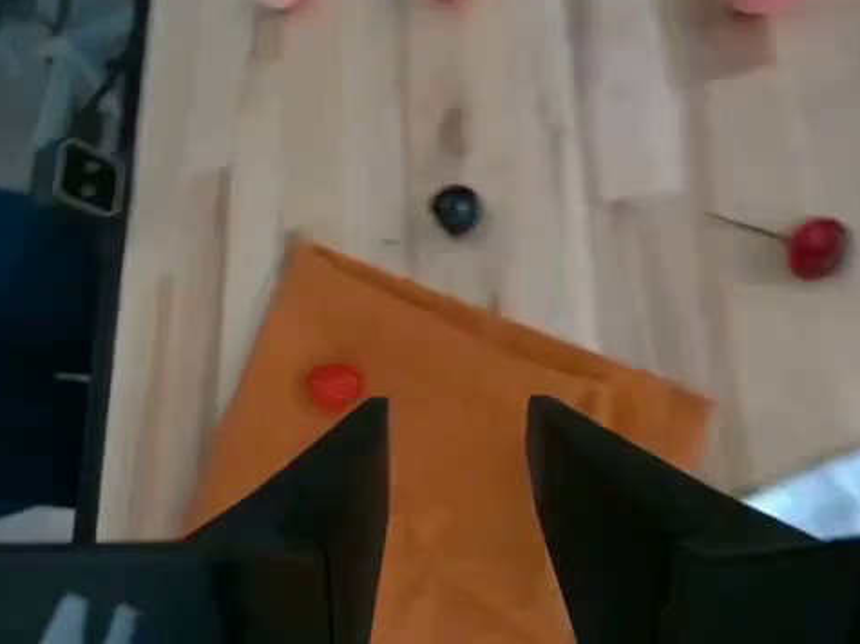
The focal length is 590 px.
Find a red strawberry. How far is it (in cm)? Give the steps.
Position in the image: (334, 378)
Edges: (308, 388), (363, 388)
Size in the image = 363 − 308 = 55 px
Actual size ≈ 2.8 cm
Distance from the camera = focal length × actual size ÷ size in the image = 590 × 2.8 ÷ 55 = 30.0 cm
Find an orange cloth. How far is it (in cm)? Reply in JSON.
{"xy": [455, 362], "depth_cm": 28.1}
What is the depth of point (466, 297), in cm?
29.6
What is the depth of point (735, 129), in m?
0.258
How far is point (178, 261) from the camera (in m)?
0.389
